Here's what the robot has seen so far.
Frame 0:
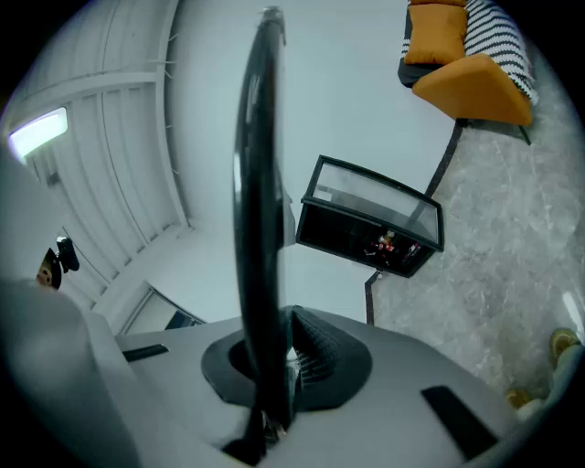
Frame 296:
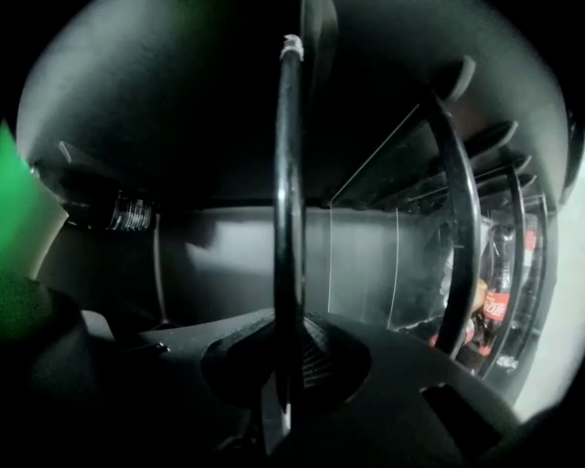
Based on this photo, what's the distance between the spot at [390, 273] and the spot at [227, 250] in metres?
0.33

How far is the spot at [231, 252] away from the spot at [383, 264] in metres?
0.30

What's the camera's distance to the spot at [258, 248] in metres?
0.24

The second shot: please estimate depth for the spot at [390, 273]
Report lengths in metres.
0.24

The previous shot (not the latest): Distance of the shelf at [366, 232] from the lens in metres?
1.15

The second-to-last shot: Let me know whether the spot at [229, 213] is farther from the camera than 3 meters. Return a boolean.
false

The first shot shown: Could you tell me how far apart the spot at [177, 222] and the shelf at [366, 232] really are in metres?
2.53

